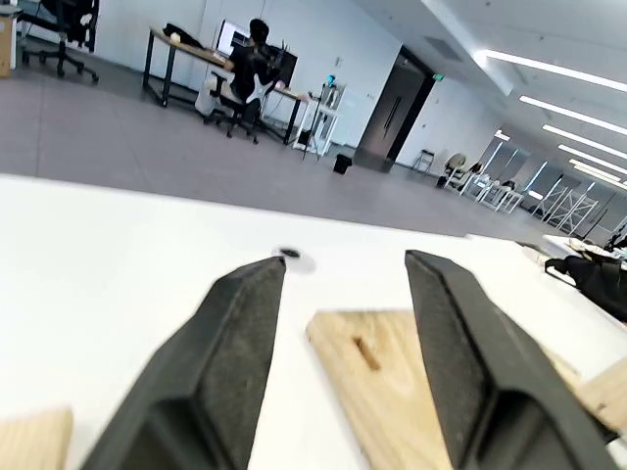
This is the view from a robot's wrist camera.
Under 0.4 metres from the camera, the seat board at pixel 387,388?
Yes
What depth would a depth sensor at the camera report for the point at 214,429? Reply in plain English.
The distance from the camera to the point at 214,429 is 0.056 metres.
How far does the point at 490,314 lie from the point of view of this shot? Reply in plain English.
Relative to the camera, the point at 490,314 sits at a depth of 0.062 metres.
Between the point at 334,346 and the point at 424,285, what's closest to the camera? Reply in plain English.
Looking at the point at 334,346 and the point at 424,285, what sits nearer the lens is the point at 424,285.
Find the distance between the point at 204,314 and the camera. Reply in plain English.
The camera is separated from the point at 204,314 by 0.063 metres.
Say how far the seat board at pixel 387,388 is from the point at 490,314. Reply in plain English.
Measured in 3D, the distance from the seat board at pixel 387,388 to the point at 490,314 is 0.200 metres.
